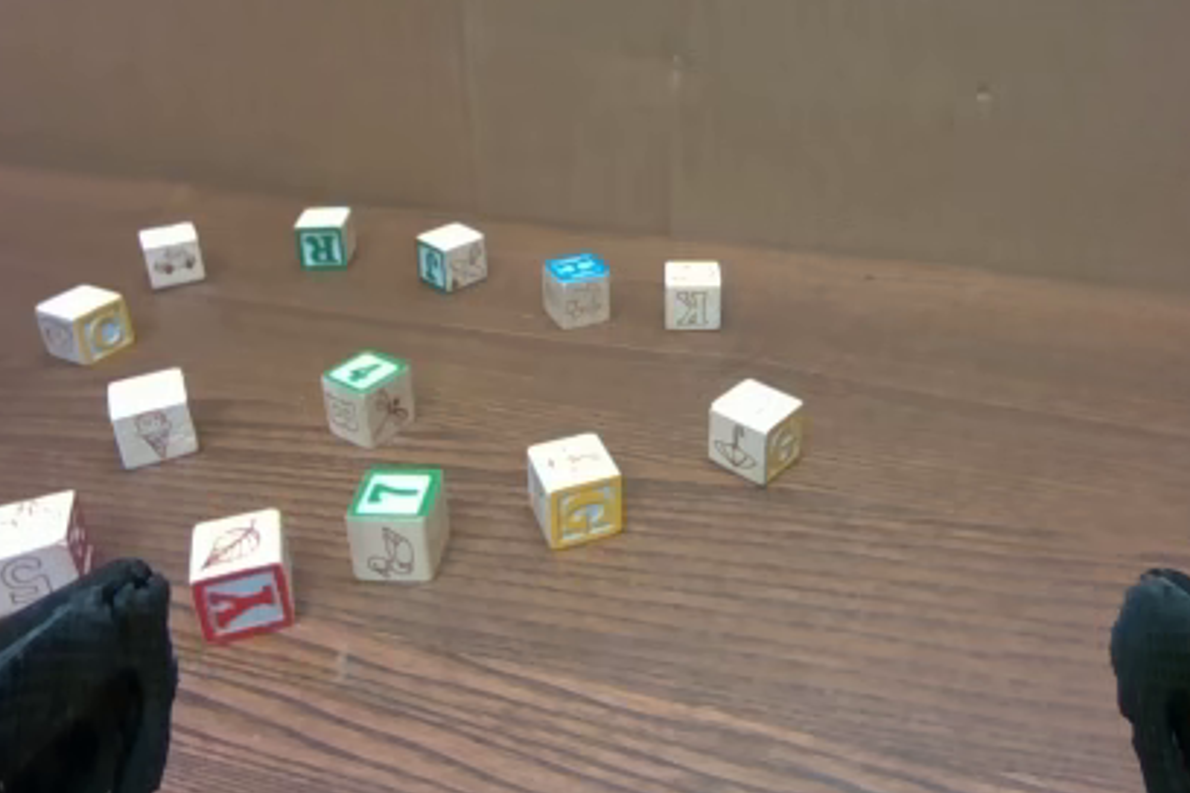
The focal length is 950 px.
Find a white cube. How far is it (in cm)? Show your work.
Pixel: (153, 421)
Edges: (142, 377), (161, 460)
Size in the image = √((161 - 142)² + (460 - 377)²) = 85 px
Actual size ≈ 3.8 cm
Distance from the camera = focal length × actual size / size in the image = 950 × 3.8 / 85 = 42.5 cm
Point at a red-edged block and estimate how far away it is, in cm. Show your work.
Pixel: (243, 604)
Edges: (229, 517), (251, 634)
Size in the image = √((251 - 229)² + (634 - 517)²) = 119 px
Actual size ≈ 4.1 cm
Distance from the camera = focal length × actual size / size in the image = 950 × 4.1 / 119 = 32.7 cm
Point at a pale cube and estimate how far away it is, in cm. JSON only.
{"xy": [27, 549], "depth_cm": 32.8}
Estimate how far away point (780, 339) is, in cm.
52.0
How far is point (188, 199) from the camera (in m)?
0.709
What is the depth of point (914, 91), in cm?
56.8
